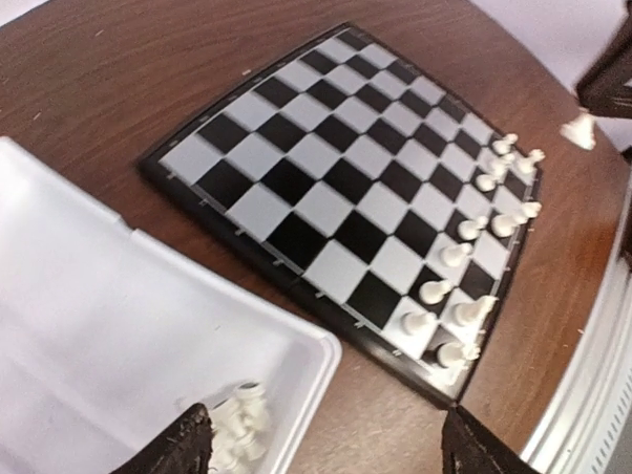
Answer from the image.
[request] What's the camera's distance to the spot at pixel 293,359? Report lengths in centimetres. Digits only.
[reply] 21.1
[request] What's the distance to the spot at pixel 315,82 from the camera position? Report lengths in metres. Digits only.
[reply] 0.294
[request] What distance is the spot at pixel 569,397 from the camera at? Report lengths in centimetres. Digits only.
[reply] 24.9
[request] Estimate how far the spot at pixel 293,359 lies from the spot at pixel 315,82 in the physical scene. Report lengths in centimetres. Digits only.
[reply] 22.9
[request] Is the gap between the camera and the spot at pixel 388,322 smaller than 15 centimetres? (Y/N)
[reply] N.
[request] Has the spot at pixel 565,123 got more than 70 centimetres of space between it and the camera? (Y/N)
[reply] N.
